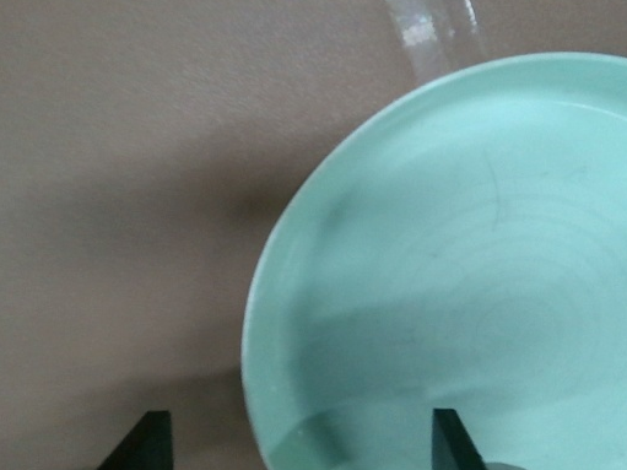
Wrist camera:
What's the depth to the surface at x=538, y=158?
approx. 14.3 cm
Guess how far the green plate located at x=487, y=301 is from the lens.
approx. 15.2 cm
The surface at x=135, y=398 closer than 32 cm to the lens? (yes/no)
yes
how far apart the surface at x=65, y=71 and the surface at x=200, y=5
approx. 4.4 cm
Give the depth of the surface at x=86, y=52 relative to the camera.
approx. 13.9 cm
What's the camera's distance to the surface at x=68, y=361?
approx. 15.8 cm
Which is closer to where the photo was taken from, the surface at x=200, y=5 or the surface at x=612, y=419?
the surface at x=200, y=5
